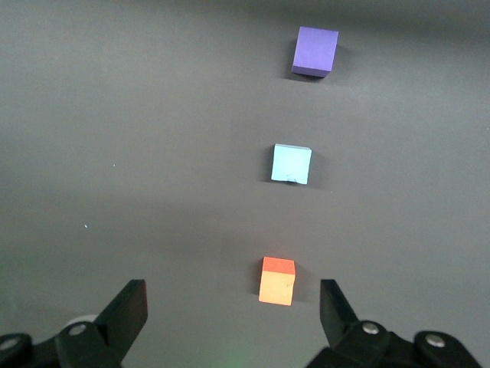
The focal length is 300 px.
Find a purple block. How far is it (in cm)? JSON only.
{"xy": [317, 44], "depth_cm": 46.2}
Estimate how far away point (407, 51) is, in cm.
50.2
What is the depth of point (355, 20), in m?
0.50
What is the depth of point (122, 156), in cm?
58.4
